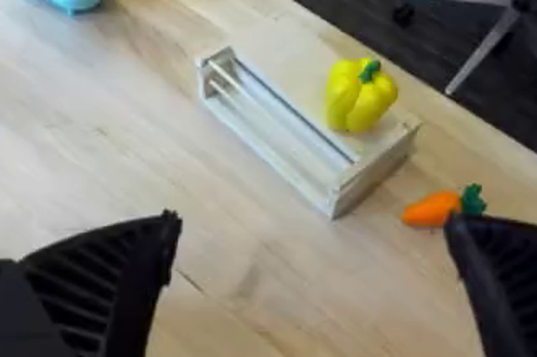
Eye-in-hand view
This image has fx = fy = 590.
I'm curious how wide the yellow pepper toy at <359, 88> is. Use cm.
approx. 5.7 centimeters
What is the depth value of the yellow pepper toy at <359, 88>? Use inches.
approx. 18.7 inches
